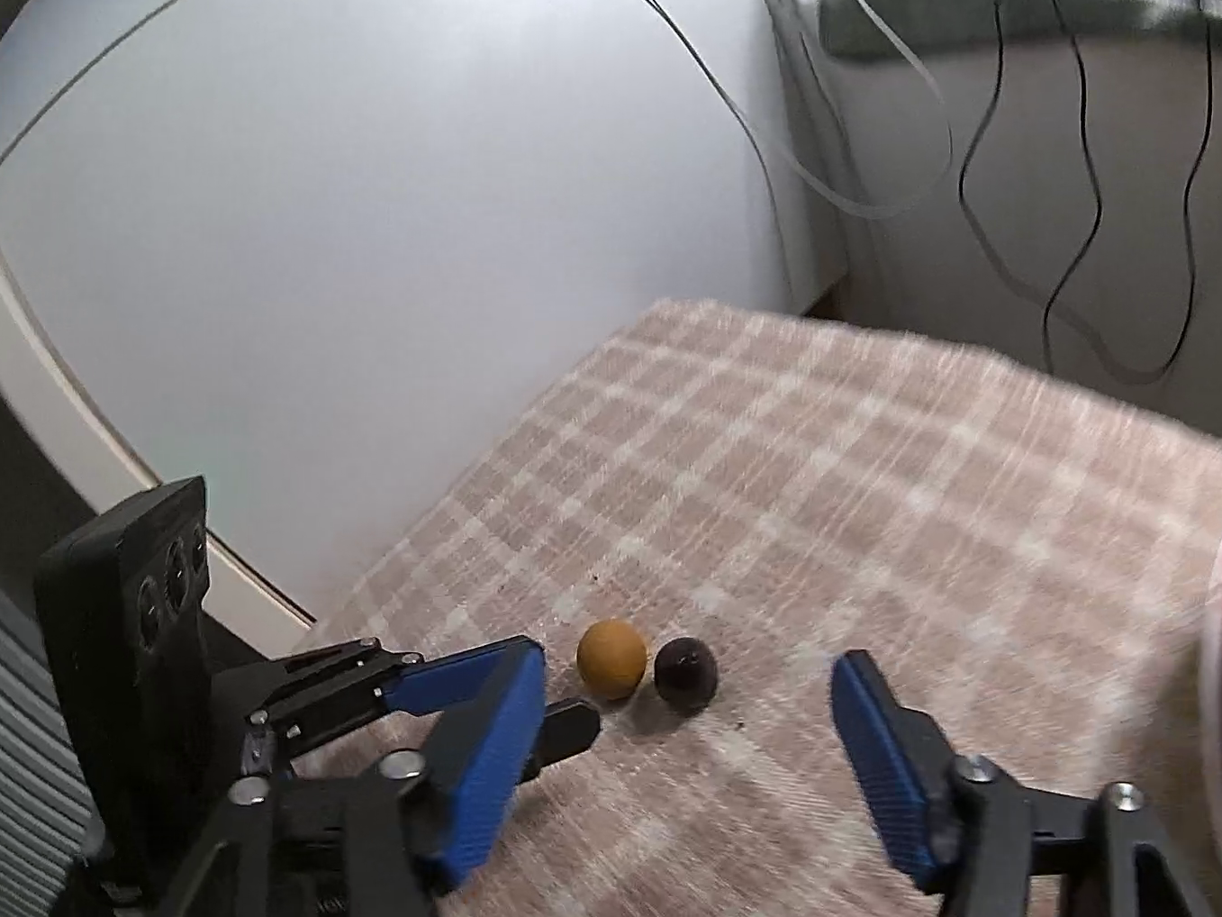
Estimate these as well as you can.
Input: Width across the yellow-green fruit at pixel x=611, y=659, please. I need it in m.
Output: 0.025 m
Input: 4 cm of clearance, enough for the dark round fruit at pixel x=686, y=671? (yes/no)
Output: yes
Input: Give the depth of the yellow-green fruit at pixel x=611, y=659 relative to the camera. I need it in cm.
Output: 18.5 cm
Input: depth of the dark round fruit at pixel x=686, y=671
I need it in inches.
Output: 6.9 in
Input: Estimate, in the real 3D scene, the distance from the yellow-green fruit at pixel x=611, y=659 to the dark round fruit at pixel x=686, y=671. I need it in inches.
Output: 1.1 in
